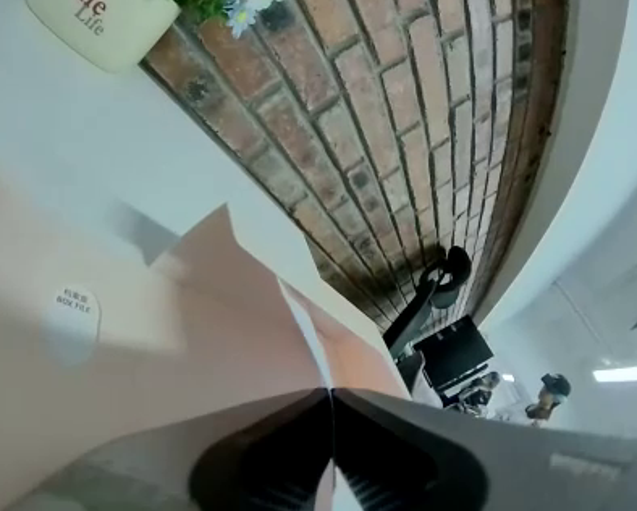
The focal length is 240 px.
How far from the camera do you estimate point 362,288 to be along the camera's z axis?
2.556 ft

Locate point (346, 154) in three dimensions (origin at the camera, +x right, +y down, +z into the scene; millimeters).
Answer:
(47, -168, 387)

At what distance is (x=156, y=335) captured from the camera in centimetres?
9.2

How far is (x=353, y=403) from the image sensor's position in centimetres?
8.7

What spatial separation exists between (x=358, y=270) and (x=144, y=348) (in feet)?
2.069

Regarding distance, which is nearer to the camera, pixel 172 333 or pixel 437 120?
pixel 172 333

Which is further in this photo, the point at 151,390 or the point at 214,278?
the point at 214,278

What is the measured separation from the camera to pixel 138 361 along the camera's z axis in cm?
7.7

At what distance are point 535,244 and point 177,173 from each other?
1103 mm

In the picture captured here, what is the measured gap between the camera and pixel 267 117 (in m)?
0.299

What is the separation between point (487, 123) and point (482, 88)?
9.3 centimetres

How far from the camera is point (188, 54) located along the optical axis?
208mm

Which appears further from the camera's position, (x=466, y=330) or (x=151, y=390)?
(x=466, y=330)

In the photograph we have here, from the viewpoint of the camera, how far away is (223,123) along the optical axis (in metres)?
0.286

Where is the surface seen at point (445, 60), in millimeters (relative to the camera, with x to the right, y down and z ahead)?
(196, -308, 298)

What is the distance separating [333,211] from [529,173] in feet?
2.196

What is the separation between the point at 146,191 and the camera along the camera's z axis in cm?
13.4

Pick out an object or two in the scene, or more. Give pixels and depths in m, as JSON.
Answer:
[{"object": "folder", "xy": [123, 363], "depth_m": 0.072}]
